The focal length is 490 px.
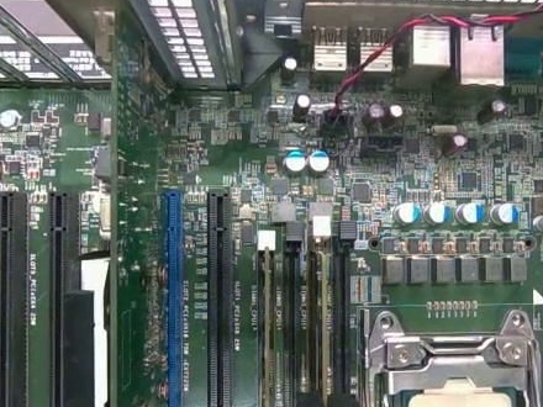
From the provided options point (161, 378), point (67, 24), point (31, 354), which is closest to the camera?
point (67, 24)

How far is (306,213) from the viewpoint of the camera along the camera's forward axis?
0.20 meters

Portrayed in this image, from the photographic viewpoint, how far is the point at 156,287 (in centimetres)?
16.6

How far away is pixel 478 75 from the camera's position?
176 mm

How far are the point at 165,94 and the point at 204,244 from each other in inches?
2.36

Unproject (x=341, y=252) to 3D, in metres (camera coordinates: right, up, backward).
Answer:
(0.028, -0.019, -0.193)

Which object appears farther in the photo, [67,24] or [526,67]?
[526,67]

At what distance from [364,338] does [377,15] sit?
0.405 ft

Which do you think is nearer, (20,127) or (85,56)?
(85,56)

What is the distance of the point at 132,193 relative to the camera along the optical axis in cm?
14.2

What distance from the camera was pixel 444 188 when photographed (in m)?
0.20

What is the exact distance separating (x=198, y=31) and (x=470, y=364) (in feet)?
0.53

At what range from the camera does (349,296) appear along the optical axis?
0.20 m

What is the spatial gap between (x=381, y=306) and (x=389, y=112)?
0.08 m

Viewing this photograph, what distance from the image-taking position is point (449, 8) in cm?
17.3

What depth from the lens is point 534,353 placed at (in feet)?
0.63

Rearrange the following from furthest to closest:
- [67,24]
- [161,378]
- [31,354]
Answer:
[31,354] > [161,378] > [67,24]

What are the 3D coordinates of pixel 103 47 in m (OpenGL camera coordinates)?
(-0.045, 0.042, -0.136)

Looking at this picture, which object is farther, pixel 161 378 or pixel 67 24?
pixel 161 378

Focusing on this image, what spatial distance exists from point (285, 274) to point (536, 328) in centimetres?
10.9

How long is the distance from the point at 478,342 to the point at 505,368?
0.60 inches

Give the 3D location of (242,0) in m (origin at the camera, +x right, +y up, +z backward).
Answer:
(-0.010, 0.068, -0.169)

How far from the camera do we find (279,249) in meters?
0.20
